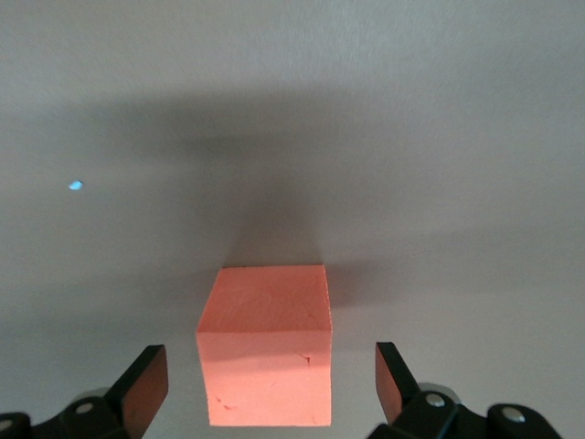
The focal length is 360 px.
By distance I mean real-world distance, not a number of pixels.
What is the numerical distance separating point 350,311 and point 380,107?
0.125 m

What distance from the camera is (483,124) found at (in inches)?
7.21

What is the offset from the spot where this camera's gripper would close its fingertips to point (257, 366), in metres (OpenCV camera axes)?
(-0.007, 0.010, 0.005)

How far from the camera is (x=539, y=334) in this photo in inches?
9.05

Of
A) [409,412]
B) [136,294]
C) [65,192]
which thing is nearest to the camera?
[409,412]

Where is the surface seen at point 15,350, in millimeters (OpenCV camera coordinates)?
(-193, 90, 242)

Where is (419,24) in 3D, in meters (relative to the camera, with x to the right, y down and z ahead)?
(0.059, -0.094, 0.167)

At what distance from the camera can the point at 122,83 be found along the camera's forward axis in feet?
0.587

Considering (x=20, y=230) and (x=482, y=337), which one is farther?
(x=482, y=337)

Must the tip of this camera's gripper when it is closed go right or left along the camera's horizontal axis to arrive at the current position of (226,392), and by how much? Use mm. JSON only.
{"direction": "left", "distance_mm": 23}

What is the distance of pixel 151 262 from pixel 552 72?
0.790 feet

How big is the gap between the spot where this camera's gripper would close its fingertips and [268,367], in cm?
1.1

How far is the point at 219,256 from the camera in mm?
214

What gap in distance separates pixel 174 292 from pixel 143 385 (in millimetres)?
101

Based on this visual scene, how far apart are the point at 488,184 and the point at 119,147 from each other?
0.668ft

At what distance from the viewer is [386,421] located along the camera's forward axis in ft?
0.847

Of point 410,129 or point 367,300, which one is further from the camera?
point 367,300

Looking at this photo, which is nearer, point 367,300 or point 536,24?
point 536,24

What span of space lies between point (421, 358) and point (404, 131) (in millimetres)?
152

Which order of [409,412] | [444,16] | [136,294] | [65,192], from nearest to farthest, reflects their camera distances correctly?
1. [409,412]
2. [444,16]
3. [65,192]
4. [136,294]

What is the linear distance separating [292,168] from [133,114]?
8.8cm

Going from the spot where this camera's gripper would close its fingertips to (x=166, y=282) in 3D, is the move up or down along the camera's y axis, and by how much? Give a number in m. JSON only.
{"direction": "up", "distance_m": 0.021}

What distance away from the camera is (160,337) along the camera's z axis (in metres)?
0.236

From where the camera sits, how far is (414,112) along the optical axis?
0.182m

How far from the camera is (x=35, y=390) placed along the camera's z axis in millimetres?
255

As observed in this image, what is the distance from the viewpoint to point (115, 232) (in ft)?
0.686

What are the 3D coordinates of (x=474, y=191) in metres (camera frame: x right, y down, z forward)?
(0.100, -0.016, 0.196)
